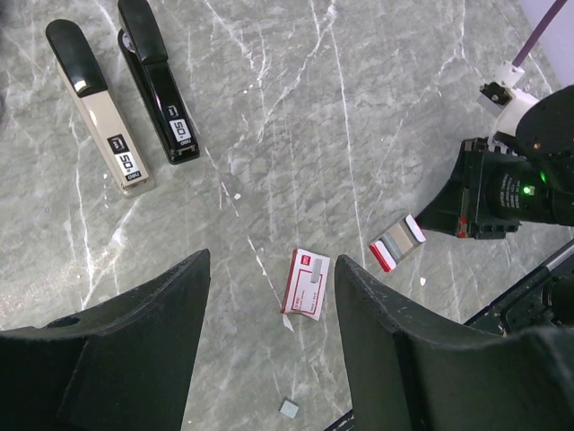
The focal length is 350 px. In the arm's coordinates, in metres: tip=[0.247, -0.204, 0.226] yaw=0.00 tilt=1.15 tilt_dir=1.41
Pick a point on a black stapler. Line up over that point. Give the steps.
Black stapler: pixel (140, 40)
Going straight down, the gripper lands at: (208, 283)
Error right in the picture ~ -0.082 m
Error up in the picture ~ 0.206 m
Picture right, in the arm's axes = (cos(yaw), sin(yaw)) = (cos(0.00), sin(0.00)) = (1.000, 0.000)
Picture up, in the arm's axes = (-sin(yaw), cos(yaw)) = (0.000, 1.000)
Move = error right * picture right + error up * picture up = -0.082 * (1.000, 0.000) + 0.206 * (0.000, 1.000) = (-0.082, 0.206) m
Target = tip + move = (0.247, -0.204) + (-0.082, 0.206) = (0.165, 0.002) m
Distance to move = sqrt((-0.082)**2 + 0.206**2) = 0.222 m
Lined up before the move (within 0.02 m)? 0.222 >= 0.02, so no
